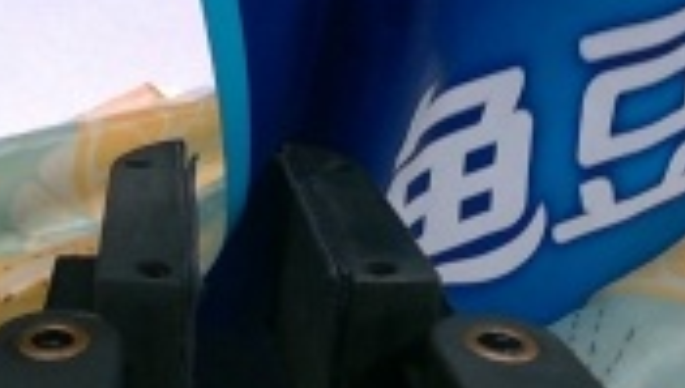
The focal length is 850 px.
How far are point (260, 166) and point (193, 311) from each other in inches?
1.02

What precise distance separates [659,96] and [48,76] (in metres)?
0.265

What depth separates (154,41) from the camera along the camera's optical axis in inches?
15.10

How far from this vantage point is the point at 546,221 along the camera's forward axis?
14.5 cm

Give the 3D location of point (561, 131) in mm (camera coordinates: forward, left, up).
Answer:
(147, -34, 10)

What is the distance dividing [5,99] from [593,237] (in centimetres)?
25.7

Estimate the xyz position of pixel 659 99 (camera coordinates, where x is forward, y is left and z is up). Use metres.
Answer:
(0.157, -0.052, 0.016)

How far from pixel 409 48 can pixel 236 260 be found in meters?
0.035

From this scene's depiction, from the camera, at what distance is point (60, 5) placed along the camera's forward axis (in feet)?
1.280

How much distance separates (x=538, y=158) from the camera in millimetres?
142

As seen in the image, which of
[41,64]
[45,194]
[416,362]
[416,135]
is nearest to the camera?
[416,362]

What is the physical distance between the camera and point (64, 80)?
0.351m

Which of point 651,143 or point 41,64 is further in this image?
point 41,64

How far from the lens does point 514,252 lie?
0.472ft

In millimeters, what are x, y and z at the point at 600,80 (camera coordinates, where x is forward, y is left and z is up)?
(147, -40, 18)

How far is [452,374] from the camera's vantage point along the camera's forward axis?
0.073m

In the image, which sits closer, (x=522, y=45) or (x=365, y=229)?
(x=365, y=229)

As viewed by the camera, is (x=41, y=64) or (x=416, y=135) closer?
(x=416, y=135)

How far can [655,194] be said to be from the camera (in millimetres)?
165

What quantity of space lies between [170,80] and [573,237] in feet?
0.812

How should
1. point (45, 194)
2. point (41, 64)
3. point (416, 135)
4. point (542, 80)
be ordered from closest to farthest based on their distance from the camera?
1. point (416, 135)
2. point (542, 80)
3. point (45, 194)
4. point (41, 64)

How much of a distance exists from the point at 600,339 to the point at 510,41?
0.177 feet

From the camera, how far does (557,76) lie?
0.464ft
